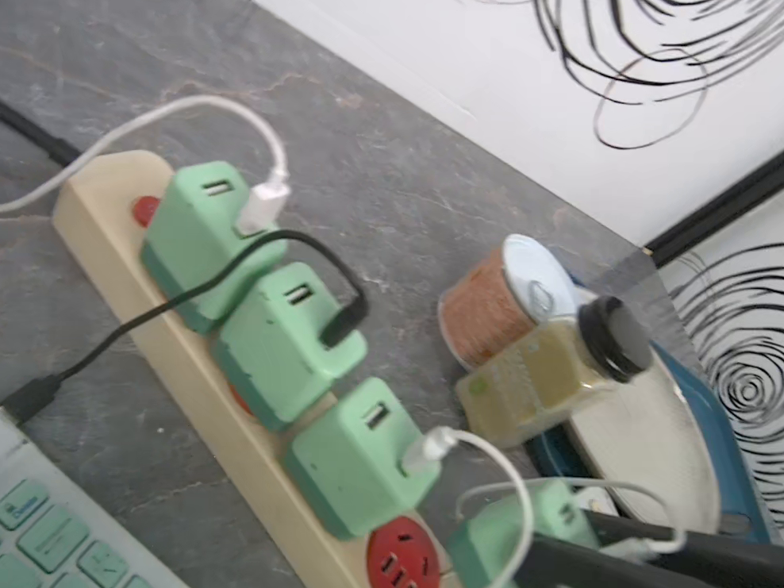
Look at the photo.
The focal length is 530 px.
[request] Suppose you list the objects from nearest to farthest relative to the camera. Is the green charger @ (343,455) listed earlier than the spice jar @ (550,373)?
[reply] Yes
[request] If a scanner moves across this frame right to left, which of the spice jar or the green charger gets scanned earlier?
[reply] The spice jar
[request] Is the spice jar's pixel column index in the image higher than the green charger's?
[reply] Yes
